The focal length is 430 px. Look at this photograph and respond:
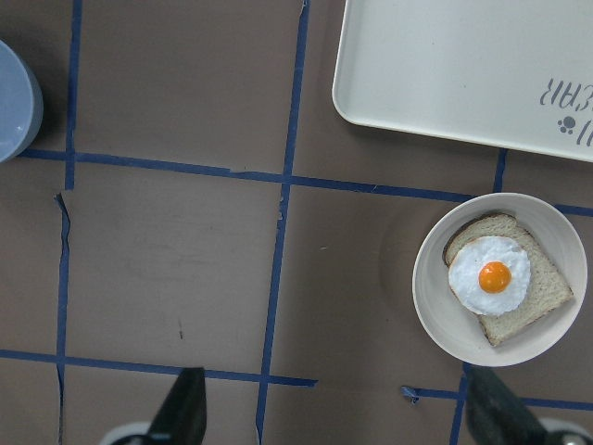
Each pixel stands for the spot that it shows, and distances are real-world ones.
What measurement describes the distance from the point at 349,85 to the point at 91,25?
28.6 cm

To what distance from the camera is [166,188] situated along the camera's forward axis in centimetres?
48.3

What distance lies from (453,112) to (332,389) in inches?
13.92

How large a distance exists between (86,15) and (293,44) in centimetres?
22.3

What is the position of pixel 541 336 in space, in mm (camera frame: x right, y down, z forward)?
(280, 133, 497)

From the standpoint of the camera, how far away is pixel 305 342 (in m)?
0.510

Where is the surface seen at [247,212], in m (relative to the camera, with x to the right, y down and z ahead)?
(-0.060, -0.010, 0.489)

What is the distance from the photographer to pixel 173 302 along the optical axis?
0.500m

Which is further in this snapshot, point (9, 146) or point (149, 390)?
point (149, 390)

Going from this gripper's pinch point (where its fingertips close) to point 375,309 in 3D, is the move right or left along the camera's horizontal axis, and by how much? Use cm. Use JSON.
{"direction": "right", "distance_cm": 7.7}

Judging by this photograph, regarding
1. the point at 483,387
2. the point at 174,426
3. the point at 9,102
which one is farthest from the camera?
the point at 9,102

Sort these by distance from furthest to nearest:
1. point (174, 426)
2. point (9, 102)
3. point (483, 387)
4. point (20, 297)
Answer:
1. point (20, 297)
2. point (9, 102)
3. point (483, 387)
4. point (174, 426)

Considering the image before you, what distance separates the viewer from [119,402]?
51.4 centimetres

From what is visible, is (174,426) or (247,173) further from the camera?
(247,173)

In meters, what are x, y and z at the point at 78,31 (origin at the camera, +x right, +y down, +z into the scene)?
(-0.239, -0.204, 0.459)

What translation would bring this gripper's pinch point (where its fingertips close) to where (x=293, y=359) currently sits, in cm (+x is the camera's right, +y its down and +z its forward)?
(-2.1, 10.6, 35.2)

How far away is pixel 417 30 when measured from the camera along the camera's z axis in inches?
18.35

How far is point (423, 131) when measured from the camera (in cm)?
47.8

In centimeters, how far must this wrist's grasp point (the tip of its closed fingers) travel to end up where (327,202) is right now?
33.9

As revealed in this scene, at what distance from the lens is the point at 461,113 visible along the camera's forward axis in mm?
479

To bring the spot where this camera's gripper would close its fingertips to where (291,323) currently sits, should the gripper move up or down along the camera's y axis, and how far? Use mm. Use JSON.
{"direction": "down", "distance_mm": 61}

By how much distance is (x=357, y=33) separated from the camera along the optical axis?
1.524ft

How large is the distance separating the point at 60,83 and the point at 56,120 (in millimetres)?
39

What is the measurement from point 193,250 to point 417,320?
0.276 metres

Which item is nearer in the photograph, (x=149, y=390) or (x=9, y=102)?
(x=9, y=102)

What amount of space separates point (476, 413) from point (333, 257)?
36.1 centimetres

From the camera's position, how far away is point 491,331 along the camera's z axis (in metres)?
0.494
